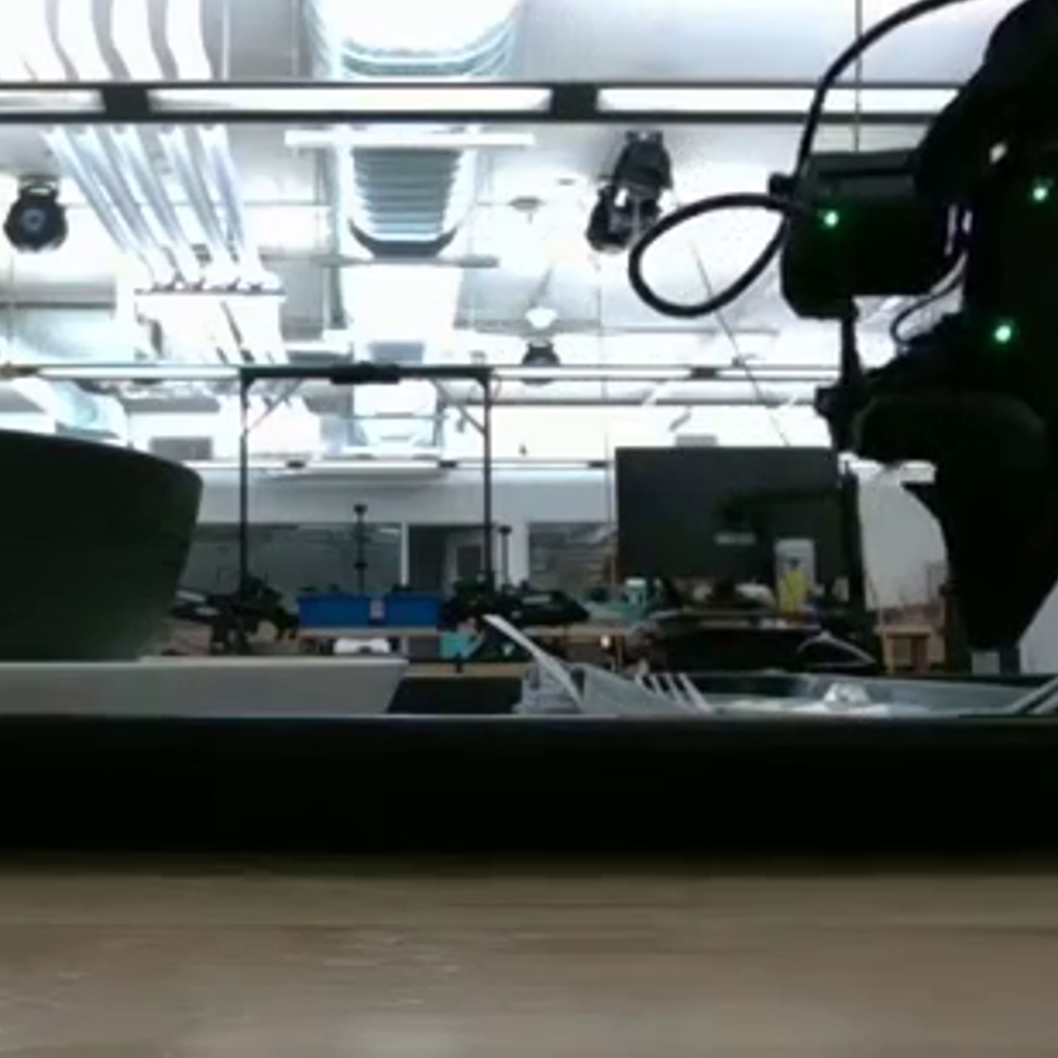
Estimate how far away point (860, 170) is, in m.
0.53
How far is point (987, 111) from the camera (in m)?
0.47
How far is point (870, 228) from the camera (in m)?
0.50
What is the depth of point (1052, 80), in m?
0.46
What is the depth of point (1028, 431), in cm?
41.9
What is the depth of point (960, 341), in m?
0.49
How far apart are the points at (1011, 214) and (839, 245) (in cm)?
6.8
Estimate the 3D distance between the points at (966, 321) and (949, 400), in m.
0.08
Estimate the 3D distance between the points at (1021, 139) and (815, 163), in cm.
8.6
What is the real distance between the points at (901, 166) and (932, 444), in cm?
16.3
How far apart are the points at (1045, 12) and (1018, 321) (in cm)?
12.8
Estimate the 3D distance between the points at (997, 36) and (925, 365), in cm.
14.1
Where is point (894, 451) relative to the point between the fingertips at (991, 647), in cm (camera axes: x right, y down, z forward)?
-6.8, -8.3, -5.6
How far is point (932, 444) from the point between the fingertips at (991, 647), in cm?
12.2
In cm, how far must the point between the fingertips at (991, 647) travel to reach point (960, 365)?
12.5
